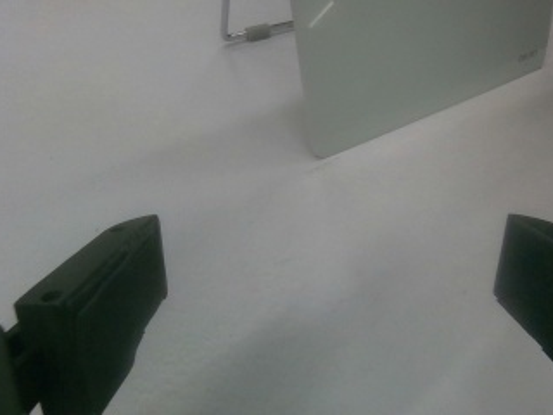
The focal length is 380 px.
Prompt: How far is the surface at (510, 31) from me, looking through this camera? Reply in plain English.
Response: About 24.4 cm from the camera.

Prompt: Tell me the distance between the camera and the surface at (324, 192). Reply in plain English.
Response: Its depth is about 19.0 cm.

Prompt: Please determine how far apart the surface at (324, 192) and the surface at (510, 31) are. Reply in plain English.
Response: About 18.2 cm.

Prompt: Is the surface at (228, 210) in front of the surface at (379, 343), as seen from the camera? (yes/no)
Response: No.

